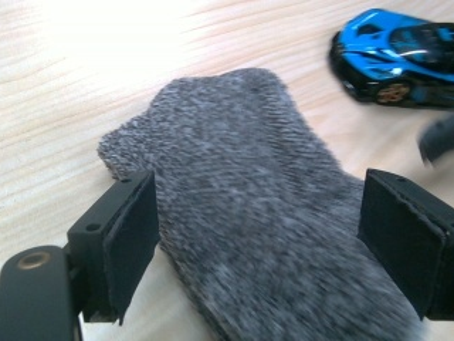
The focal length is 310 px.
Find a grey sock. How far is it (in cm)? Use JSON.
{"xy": [285, 280], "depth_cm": 10.1}
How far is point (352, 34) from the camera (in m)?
0.20
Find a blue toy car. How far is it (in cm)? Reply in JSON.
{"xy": [407, 61], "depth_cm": 19.1}
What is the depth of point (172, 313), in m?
0.12
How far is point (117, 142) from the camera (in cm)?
12.8
